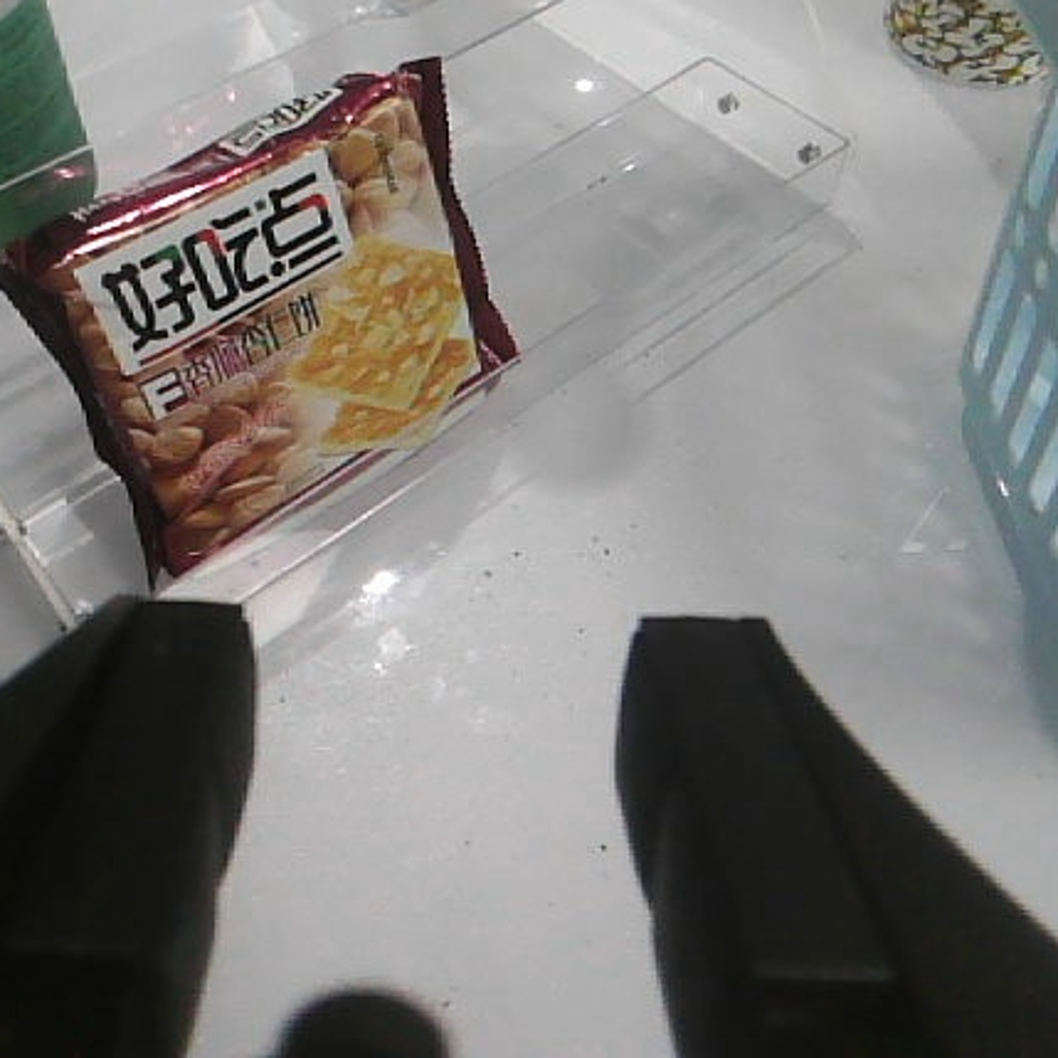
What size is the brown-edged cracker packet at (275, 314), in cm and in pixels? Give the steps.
Actual size ≈ 13.5 cm
Opposite edges: (86, 413), (465, 216)
Apparent size = √((465 - 86)² + (413 - 216)²) = 427 px
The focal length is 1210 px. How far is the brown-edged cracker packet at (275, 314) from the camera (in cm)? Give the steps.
Depth = focal length · actual size / apparent size = 1210 · 13.5 / 427 = 38.3 cm
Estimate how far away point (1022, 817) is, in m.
0.35
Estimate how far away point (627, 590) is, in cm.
39.5
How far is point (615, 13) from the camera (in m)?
0.60
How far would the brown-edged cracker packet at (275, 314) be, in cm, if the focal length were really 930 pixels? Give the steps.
Depth = focal length · actual size / apparent size = 930 · 13.5 / 427 = 29.4 cm
